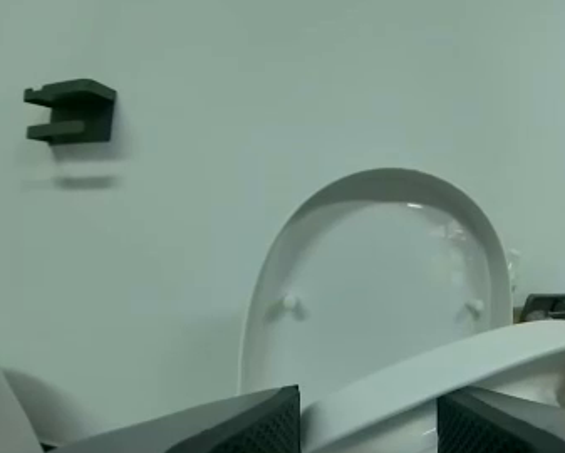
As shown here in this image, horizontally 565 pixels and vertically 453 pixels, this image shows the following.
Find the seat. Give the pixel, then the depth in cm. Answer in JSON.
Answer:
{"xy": [507, 354], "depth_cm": 6.5}

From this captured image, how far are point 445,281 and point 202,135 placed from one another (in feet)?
1.59

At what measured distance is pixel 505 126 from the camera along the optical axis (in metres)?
0.47

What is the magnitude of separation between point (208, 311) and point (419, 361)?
0.53m

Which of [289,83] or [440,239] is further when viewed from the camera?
[289,83]

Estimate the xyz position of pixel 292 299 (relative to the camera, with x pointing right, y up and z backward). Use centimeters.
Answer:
(0.9, -8.3, -28.5)

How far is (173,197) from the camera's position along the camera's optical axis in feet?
1.67

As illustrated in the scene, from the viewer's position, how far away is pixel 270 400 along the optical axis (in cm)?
7.4

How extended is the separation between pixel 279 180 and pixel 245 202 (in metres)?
0.08

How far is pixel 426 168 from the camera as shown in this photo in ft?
1.61

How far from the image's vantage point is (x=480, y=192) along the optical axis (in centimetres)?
49.2

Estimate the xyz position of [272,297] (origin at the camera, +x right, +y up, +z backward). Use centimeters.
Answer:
(-1.3, -7.9, -28.3)

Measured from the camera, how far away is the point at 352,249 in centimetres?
28.8

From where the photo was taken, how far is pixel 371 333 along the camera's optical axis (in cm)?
28.4

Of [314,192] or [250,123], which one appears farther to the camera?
[250,123]

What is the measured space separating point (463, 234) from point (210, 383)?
2.096ft

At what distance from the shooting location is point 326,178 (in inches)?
19.71
